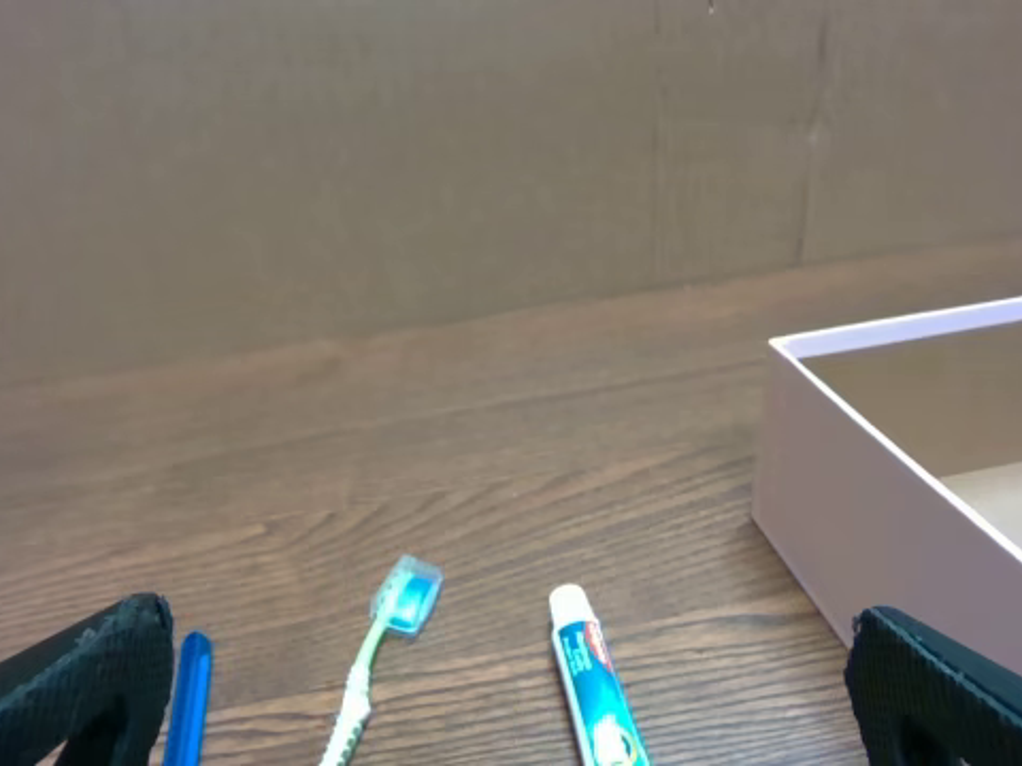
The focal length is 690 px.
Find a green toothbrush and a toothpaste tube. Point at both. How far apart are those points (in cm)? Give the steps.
Green toothbrush: at (356, 692), depth ≈ 27.6 cm
Toothpaste tube: at (592, 681), depth ≈ 25.9 cm
Gap in the image plane ≈ 9.4 cm
Depth gap = 27.6 - 25.9 = 1.7 cm
Total distance = √(gap in the image plane² + depth gap²) = √(9.4² + 1.7²) = 9.6 cm
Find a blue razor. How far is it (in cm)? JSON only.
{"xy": [188, 698], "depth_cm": 28.1}
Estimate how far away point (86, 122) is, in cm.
49.1
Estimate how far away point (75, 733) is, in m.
0.076
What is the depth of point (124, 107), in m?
0.491
